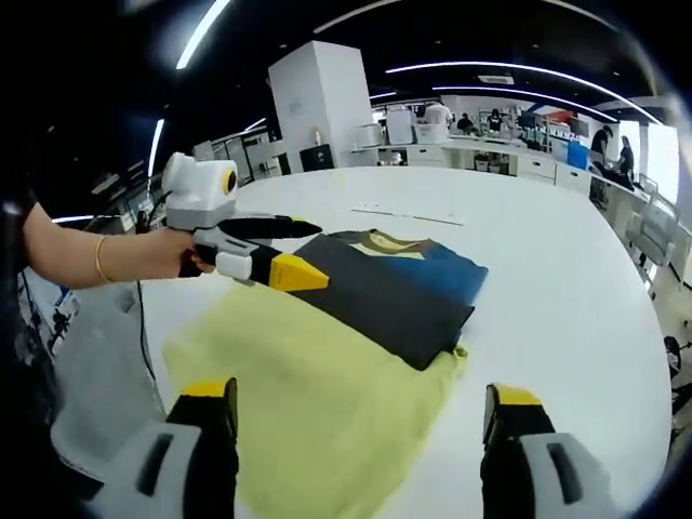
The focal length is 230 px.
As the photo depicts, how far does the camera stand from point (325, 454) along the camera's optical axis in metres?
0.143

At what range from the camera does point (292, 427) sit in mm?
166

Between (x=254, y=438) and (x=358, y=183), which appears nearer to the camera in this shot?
(x=254, y=438)

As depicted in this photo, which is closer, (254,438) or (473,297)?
(254,438)

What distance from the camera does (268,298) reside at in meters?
0.324

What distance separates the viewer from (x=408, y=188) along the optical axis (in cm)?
66.7

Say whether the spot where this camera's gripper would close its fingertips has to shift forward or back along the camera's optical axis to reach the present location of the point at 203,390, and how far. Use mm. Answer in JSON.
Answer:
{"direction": "back", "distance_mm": 50}

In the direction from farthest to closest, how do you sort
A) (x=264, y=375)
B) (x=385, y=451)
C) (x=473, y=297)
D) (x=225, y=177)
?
(x=473, y=297), (x=264, y=375), (x=225, y=177), (x=385, y=451)

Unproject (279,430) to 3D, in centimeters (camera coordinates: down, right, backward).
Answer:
(13.9, -7.0, -16.4)

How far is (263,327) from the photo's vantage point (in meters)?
0.277

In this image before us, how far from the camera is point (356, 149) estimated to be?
2.461 metres

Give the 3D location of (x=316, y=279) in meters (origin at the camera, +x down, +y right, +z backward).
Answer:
(0.002, -0.032, -0.177)

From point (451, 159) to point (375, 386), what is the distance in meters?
2.618

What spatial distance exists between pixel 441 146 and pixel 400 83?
4941 mm

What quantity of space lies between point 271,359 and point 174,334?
219 millimetres

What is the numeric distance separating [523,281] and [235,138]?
6.674 metres

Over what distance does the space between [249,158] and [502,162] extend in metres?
6.023

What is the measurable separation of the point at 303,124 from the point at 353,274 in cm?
301.5

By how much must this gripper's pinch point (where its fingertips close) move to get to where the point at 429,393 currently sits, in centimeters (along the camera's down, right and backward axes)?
(4.6, 5.2, -4.6)

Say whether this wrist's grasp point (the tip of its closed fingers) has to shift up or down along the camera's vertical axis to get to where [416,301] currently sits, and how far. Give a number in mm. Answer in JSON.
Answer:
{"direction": "up", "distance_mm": 27}

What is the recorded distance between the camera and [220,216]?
193 millimetres

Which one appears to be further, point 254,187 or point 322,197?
point 254,187

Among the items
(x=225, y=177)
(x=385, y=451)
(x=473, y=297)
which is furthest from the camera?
(x=473, y=297)

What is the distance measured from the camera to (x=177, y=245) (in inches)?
6.92

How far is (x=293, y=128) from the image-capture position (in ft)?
8.473

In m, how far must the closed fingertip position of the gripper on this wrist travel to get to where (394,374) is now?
0.082

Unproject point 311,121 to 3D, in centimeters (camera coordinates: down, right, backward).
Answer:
(-198.4, -57.2, -239.2)
